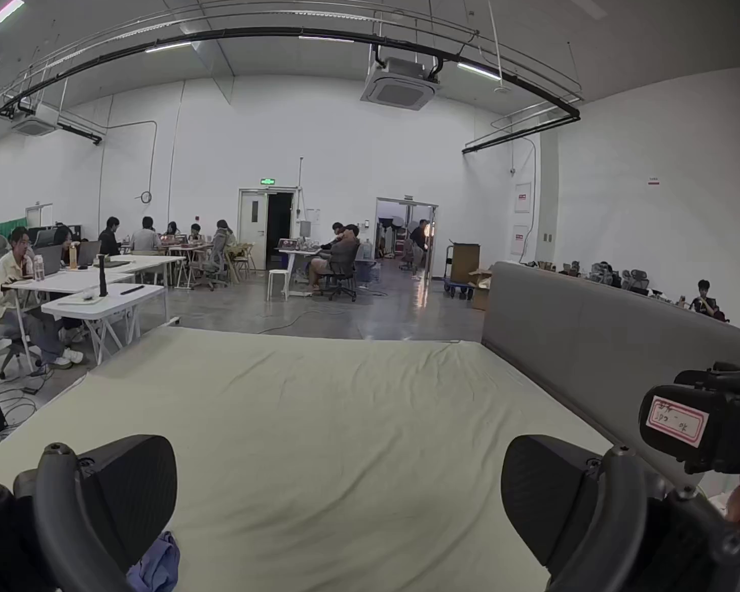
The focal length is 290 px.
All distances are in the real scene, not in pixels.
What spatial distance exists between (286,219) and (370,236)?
2.186 meters

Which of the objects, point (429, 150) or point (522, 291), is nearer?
point (522, 291)

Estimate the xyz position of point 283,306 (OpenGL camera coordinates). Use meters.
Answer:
(-1.236, -0.150, -3.986)

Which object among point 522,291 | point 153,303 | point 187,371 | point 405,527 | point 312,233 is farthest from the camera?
point 312,233

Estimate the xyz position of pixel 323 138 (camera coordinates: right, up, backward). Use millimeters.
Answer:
(-1106, 4010, -6578)

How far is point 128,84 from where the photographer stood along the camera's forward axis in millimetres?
4543

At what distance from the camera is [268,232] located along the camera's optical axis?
22.534 ft

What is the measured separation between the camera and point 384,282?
6.669 metres

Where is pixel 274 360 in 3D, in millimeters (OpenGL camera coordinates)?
(-423, -290, -1222)

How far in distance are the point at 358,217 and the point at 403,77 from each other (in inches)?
164.29

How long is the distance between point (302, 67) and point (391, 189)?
3951mm

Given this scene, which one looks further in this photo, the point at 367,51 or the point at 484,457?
the point at 367,51

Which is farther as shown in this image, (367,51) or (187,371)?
(367,51)

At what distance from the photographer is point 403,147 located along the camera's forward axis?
703.9cm

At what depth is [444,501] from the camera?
567 mm

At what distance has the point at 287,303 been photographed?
13.766ft

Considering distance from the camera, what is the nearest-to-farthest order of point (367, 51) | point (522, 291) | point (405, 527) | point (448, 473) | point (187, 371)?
point (405, 527), point (448, 473), point (187, 371), point (522, 291), point (367, 51)

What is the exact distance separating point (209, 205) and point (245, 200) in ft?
3.192

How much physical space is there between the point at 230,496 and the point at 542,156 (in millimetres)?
8954

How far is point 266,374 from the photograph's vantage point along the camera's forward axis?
108.3 centimetres

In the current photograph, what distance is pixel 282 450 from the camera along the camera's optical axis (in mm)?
687

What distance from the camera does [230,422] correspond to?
75.5 centimetres

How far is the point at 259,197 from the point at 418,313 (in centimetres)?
493.9
